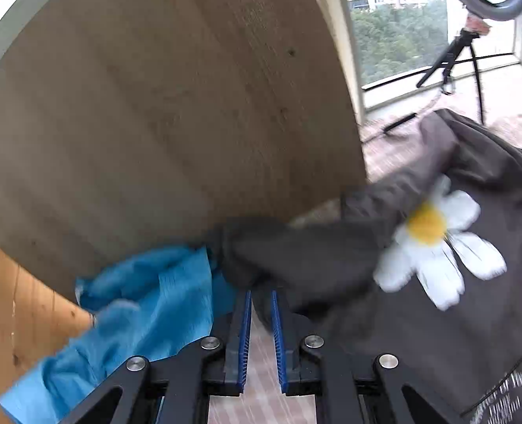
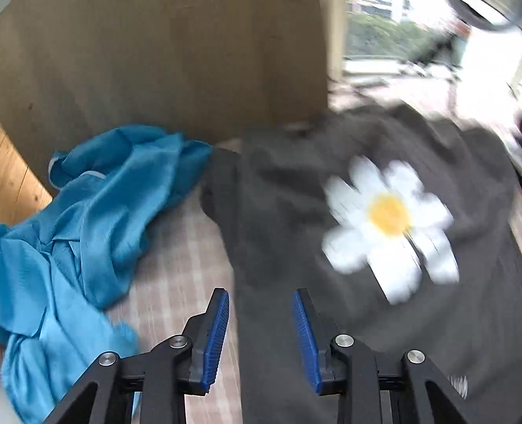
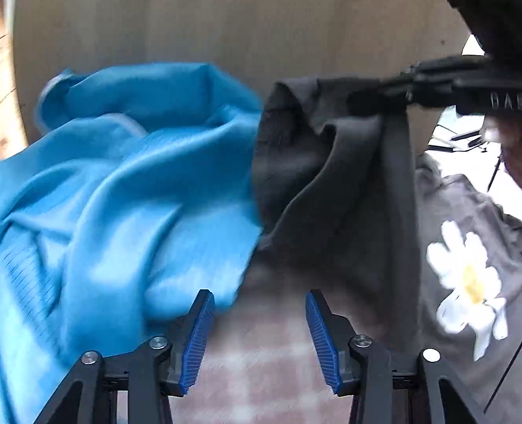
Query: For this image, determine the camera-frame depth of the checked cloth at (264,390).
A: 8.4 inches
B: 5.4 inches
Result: B: 5.4 inches
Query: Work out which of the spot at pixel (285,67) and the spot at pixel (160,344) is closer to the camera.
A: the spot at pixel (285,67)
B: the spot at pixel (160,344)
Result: B: the spot at pixel (160,344)
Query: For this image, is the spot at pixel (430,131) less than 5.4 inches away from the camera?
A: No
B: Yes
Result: A: No
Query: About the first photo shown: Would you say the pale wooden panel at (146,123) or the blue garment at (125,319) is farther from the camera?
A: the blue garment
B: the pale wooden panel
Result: A: the blue garment
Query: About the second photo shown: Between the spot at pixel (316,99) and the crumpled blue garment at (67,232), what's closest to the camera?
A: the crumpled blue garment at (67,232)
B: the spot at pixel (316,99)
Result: A: the crumpled blue garment at (67,232)
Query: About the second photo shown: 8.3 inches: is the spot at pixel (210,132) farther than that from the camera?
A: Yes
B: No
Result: A: Yes
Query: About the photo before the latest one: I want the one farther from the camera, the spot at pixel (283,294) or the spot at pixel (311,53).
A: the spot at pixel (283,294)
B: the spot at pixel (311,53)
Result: B: the spot at pixel (311,53)
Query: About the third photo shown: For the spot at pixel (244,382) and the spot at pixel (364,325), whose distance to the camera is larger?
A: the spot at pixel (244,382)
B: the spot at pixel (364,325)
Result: B: the spot at pixel (364,325)
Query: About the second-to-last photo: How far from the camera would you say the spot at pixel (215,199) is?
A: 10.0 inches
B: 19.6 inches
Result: A: 10.0 inches
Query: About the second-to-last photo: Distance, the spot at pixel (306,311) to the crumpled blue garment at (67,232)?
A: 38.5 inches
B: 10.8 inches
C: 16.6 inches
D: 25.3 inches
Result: B: 10.8 inches
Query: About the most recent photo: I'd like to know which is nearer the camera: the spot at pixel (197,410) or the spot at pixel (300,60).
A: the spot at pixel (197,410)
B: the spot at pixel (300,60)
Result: A: the spot at pixel (197,410)
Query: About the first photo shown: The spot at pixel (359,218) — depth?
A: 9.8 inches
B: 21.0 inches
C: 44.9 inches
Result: A: 9.8 inches
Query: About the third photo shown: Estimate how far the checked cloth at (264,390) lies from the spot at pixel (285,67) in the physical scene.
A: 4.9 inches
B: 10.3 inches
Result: B: 10.3 inches
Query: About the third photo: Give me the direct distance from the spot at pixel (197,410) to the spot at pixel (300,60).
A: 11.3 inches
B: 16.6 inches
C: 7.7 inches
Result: A: 11.3 inches
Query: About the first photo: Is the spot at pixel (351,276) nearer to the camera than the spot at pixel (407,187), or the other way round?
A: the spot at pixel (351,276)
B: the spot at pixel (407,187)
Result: A: the spot at pixel (351,276)
